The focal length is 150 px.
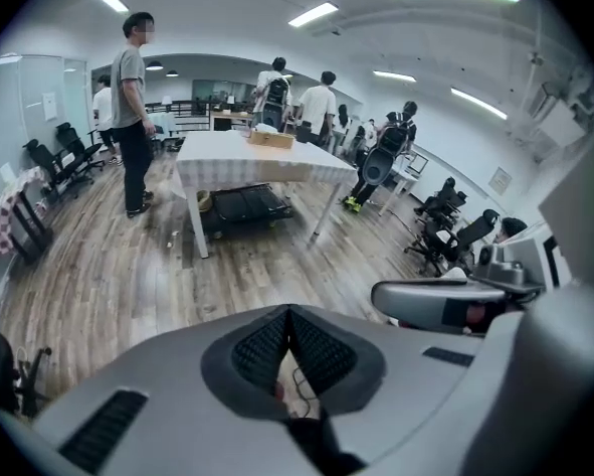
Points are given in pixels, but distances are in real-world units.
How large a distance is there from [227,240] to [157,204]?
3.104 ft

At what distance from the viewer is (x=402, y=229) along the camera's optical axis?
2.40m

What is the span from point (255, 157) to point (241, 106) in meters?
3.25

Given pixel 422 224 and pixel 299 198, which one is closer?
pixel 299 198

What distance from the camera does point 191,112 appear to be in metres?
2.63

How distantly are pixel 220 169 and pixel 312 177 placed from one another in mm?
582

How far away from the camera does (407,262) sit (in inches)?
69.99

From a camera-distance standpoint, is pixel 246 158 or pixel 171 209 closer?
pixel 246 158

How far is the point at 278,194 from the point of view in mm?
1971

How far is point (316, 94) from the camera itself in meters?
1.67

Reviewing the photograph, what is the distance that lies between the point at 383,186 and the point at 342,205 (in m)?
2.64

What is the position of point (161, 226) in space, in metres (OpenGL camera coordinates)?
(-1.212, 0.089, -1.072)

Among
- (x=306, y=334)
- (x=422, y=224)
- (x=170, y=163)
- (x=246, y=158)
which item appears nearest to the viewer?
(x=306, y=334)

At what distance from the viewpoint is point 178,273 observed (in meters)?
0.88

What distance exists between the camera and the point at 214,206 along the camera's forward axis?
120.5 centimetres

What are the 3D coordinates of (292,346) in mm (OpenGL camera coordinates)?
(-2, -79, -97)

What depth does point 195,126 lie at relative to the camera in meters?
2.69

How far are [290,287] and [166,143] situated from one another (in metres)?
3.82

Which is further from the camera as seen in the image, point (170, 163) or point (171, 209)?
point (170, 163)

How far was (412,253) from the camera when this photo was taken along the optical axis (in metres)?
1.98

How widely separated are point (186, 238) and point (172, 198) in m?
0.67

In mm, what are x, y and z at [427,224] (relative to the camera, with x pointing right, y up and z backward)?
(1822, 165, -1751)

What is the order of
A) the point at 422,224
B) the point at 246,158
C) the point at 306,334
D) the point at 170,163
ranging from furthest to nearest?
1. the point at 422,224
2. the point at 170,163
3. the point at 246,158
4. the point at 306,334
